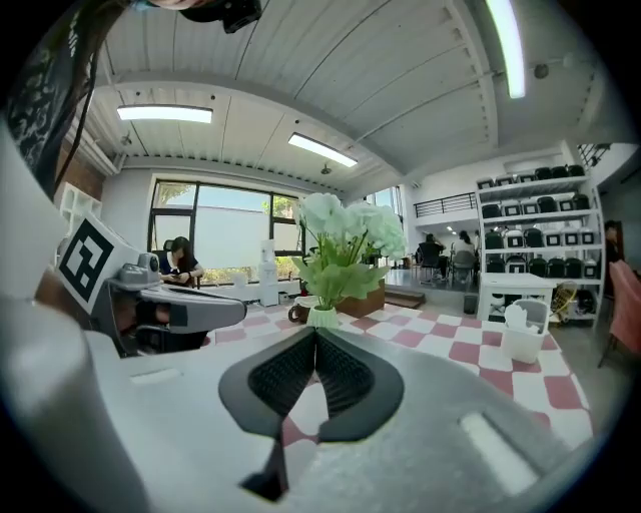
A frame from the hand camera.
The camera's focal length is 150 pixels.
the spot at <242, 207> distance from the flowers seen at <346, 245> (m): 3.6
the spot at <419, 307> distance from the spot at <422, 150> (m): 2.9
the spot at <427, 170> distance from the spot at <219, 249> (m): 4.6
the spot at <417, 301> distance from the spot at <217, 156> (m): 4.7
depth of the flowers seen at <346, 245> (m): 0.2
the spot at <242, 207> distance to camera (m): 3.2
